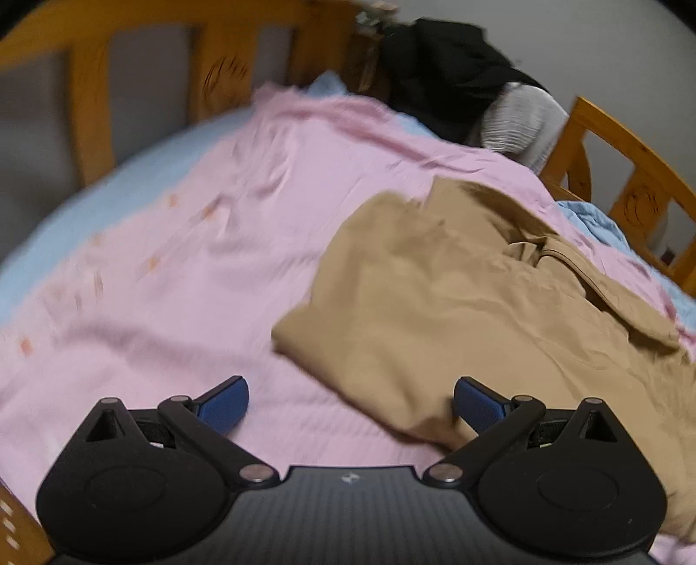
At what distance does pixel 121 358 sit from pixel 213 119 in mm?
368

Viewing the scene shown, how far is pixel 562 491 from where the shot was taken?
0.05 metres

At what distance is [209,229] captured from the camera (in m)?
0.23

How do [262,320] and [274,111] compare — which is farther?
[274,111]

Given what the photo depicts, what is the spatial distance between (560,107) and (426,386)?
101.6cm

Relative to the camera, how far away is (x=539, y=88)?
0.69m

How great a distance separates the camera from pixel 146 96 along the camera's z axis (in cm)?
26.0

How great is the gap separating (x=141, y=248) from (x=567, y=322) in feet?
1.07

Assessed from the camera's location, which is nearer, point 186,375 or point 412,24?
point 186,375

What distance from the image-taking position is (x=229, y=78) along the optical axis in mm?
358

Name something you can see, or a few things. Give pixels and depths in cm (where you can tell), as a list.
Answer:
- large tan coat [456, 304]
- grey-white towel [517, 122]: 76.2 cm
- pink sheet [195, 244]: 21.6 cm

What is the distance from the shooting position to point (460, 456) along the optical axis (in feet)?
0.22

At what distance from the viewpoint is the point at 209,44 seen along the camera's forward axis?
28.4 centimetres

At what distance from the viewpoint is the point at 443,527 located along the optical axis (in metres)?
0.04

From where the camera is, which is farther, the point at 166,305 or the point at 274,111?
the point at 274,111

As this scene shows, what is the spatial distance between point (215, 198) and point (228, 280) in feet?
0.32

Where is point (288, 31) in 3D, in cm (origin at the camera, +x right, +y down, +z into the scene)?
(-11.2, -47.0, 41.5)

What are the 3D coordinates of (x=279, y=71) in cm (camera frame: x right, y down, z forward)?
(-13.2, -41.8, 47.5)
